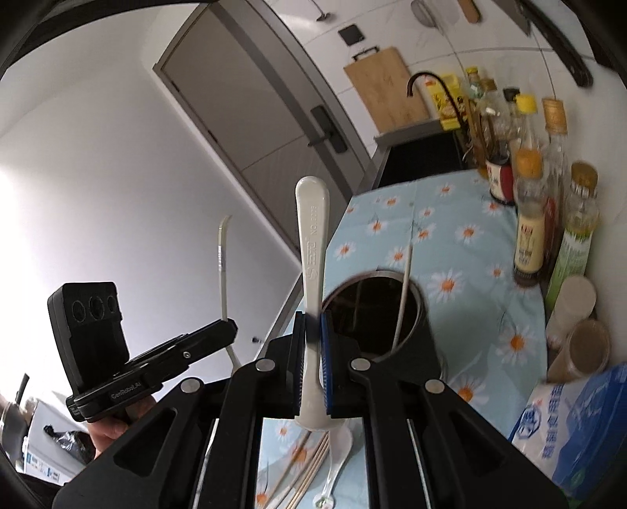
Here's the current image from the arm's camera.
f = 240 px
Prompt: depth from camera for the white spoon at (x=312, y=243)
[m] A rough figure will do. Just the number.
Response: 0.12

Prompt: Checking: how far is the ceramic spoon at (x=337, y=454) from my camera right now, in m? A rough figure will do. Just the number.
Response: 0.24

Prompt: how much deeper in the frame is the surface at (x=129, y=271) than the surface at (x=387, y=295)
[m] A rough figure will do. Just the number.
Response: 0.80

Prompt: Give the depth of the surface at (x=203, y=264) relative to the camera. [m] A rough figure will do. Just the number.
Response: 1.43

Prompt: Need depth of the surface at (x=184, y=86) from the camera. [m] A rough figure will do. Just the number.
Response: 1.10

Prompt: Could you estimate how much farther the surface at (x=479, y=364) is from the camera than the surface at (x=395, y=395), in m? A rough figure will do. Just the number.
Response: 0.17

